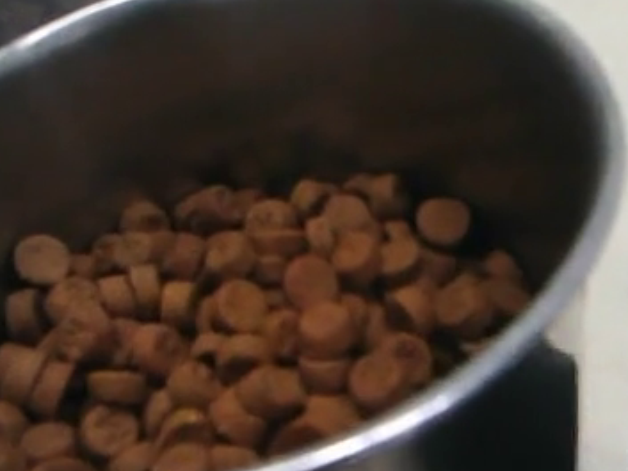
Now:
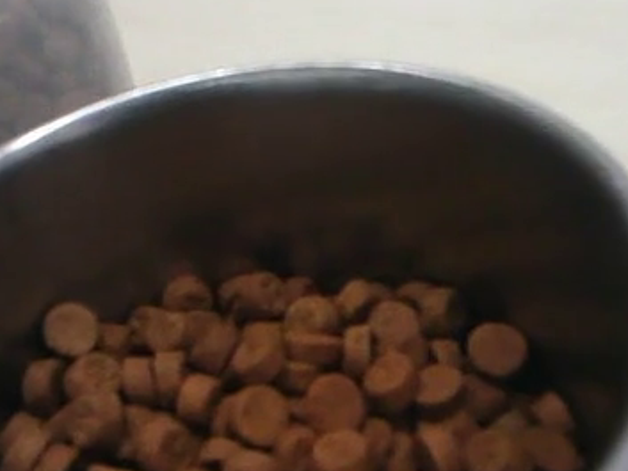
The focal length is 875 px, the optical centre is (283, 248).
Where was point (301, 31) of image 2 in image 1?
out of view
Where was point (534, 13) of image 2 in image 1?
out of view
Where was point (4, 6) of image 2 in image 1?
out of view
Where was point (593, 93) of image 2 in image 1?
out of view
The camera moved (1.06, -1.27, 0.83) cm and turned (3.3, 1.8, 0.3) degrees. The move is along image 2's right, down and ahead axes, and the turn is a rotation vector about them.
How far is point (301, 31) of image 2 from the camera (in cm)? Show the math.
In image 1: out of view, so can't triangulate
Estimated depth ≈ 30.3 cm
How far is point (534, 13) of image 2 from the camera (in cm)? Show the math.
In image 1: out of view, so can't triangulate
Estimated depth ≈ 28.3 cm
